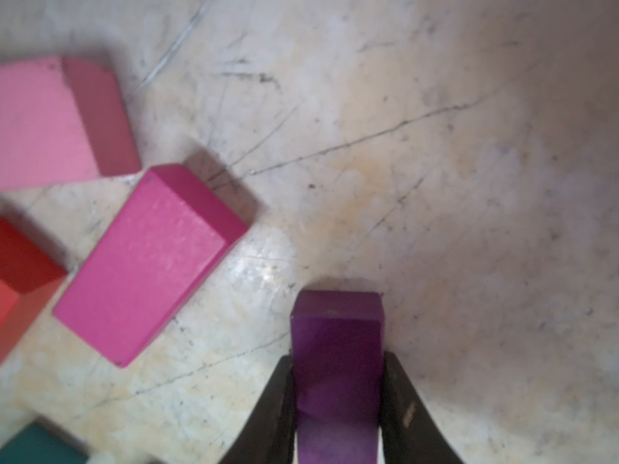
The estimated distance from the purple block @ (x=337, y=341) to the magenta block @ (x=150, y=261) is 0.061 meters.
The estimate for the length of the magenta block @ (x=150, y=261) is 0.062 meters.
The z-distance from the camera to the magenta block @ (x=150, y=261) is 0.078 meters.
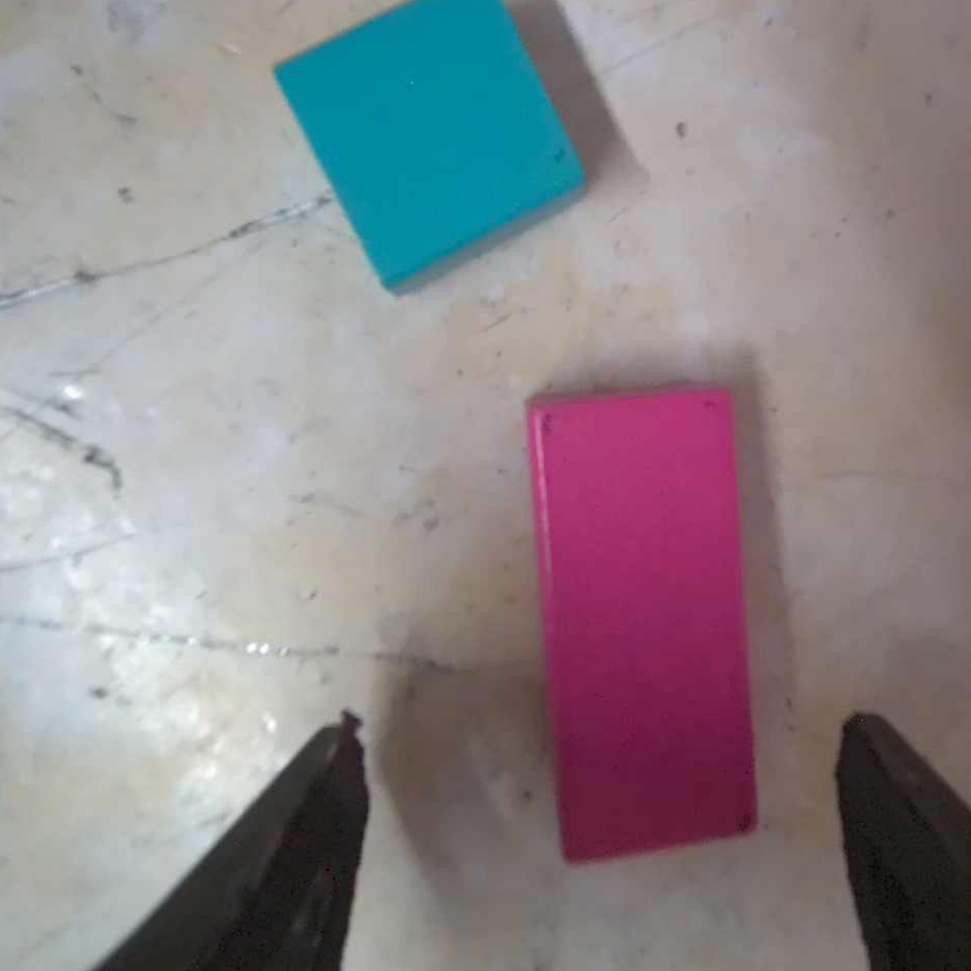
The estimated distance from the flat magenta rectangle @ (x=643, y=621) to the teal square @ (x=428, y=126) is 0.068 meters.
The z-distance from the camera to the flat magenta rectangle is 0.095 meters.
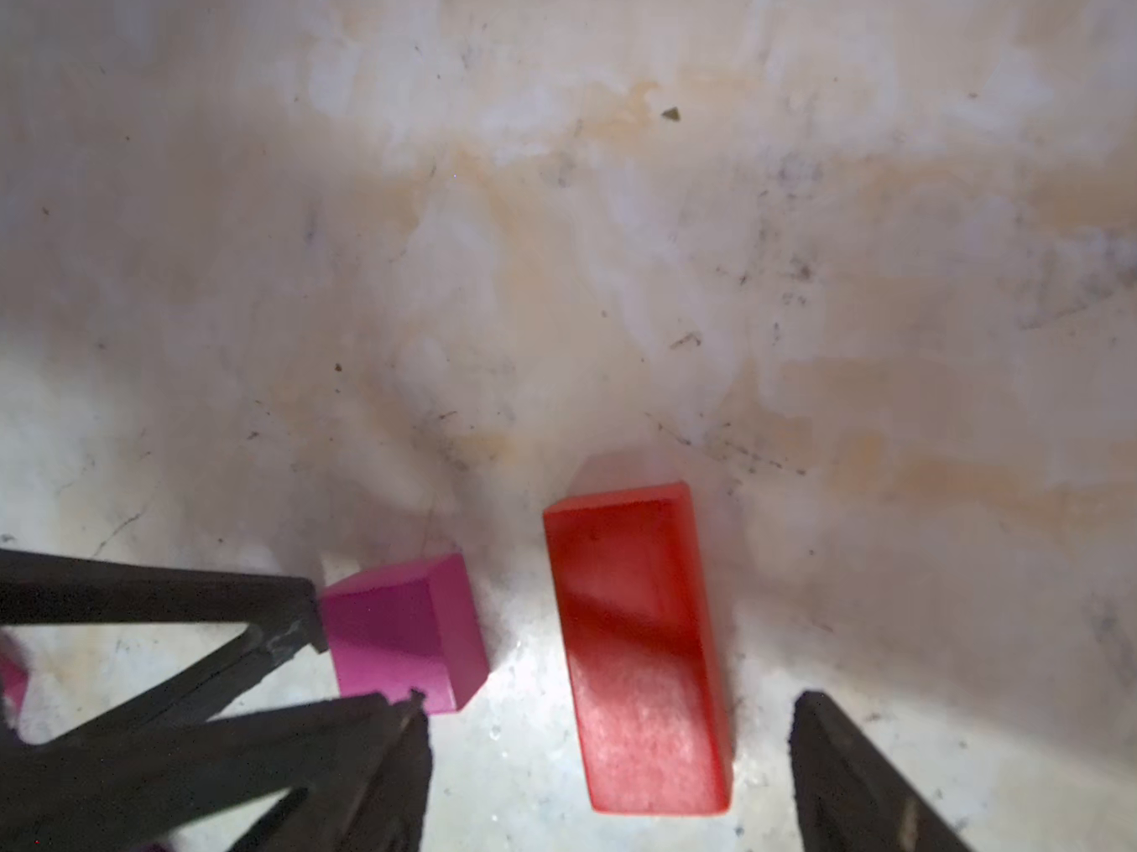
The estimated distance from the shiny red-orange rectangular block @ (x=637, y=651) to the glossy magenta block @ (x=403, y=634) is 0.054 meters.
The z-distance from the camera to the glossy magenta block @ (x=403, y=634) is 0.128 meters.
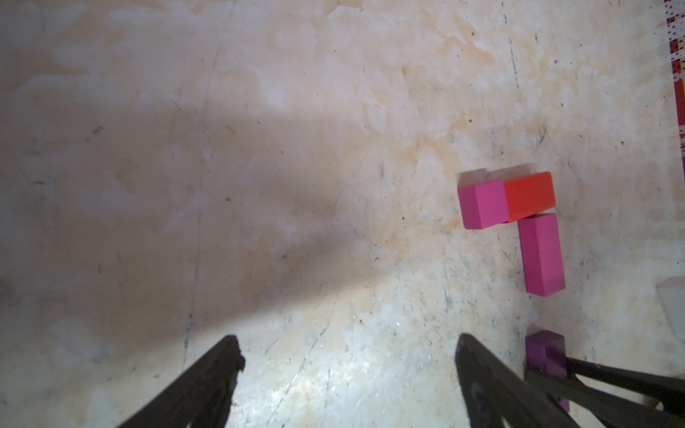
The z-distance from the camera to the magenta rectangle is 0.194 meters.
